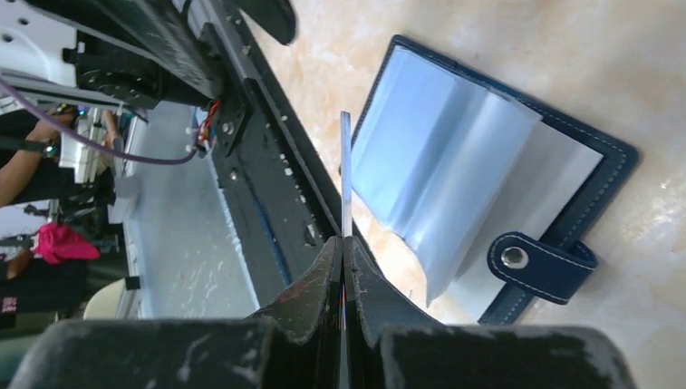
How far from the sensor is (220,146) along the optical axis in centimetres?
45.3

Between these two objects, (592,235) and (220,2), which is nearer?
(592,235)

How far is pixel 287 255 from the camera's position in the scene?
0.35 m

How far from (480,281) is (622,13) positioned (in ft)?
0.42

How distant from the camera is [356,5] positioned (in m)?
0.28

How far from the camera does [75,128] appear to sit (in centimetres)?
135.2

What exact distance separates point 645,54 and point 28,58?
0.45m

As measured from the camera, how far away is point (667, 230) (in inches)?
5.46

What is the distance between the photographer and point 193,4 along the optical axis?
585 millimetres

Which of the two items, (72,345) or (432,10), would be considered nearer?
(72,345)

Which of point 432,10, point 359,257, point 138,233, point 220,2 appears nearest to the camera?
point 359,257

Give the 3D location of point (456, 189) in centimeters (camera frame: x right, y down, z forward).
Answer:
(5.6, -0.3, 19.3)

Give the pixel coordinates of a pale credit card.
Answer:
[343,175]

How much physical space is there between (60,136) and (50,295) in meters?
1.66

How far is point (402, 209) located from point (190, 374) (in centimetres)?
20.3

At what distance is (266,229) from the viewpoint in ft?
1.22

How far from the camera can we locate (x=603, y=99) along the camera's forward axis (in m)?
0.16

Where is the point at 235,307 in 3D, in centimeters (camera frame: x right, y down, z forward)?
(-11.4, 12.0, 41.8)
